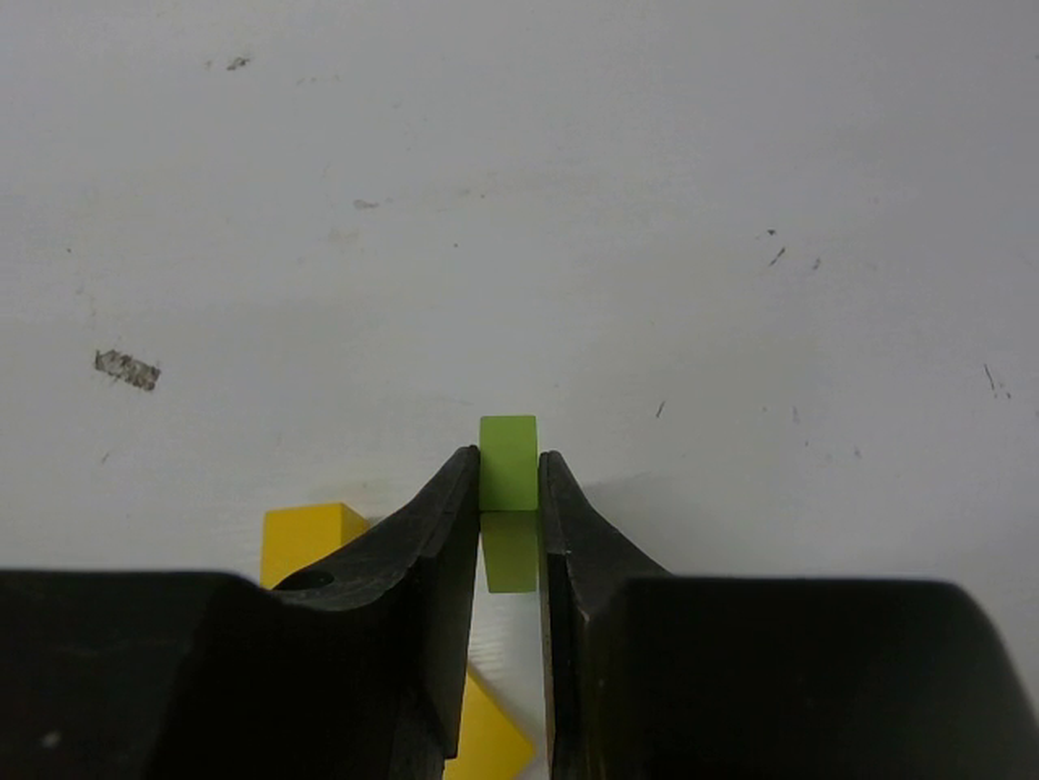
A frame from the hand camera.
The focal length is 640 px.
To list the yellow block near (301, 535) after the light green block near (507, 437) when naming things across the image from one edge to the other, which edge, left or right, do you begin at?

right

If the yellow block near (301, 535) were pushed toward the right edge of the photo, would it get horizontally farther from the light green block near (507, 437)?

no

